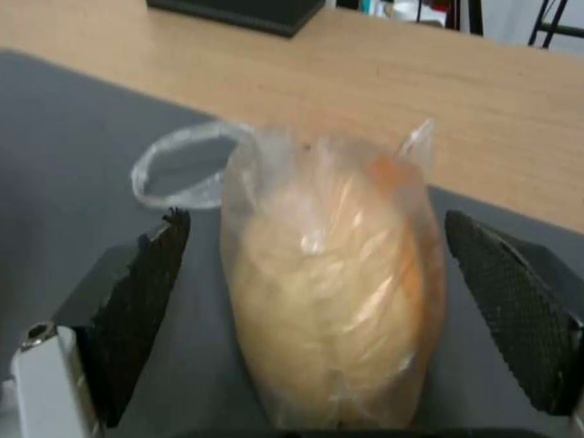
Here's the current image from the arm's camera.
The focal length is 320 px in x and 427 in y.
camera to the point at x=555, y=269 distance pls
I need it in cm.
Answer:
approximately 8.4cm
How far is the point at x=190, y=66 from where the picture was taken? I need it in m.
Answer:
approximately 0.266m
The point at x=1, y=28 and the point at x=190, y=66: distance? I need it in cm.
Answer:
approximately 19.6cm
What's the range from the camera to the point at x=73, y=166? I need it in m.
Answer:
approximately 0.185m
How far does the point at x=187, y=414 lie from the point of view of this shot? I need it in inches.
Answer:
approximately 4.3in
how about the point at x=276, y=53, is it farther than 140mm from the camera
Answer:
yes
